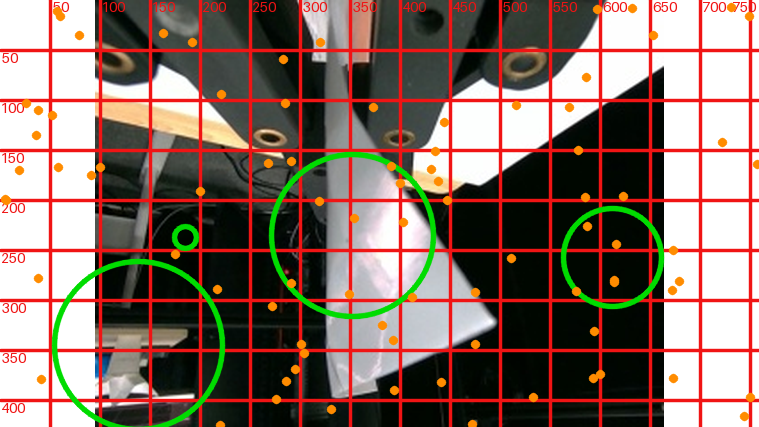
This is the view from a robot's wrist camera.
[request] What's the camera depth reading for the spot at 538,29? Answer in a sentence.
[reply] It's about 1.9 inches away.
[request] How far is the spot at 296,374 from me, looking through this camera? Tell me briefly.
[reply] 74.5 inches, roughly.
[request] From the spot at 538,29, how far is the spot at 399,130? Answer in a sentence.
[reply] I'd say 1.2 inches.
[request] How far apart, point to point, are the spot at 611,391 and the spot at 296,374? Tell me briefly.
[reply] About 54.8 inches apart.
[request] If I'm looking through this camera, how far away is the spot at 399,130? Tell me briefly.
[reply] Somewhere near 2.9 inches.
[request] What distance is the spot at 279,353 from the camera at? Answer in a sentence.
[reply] Its depth is about 74.4 inches.
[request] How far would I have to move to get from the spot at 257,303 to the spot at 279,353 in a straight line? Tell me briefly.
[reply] Around 12.1 inches, point to point.
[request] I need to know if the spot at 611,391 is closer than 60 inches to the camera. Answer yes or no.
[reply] yes
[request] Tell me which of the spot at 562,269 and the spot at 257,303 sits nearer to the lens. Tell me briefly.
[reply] Going with the spot at 562,269.
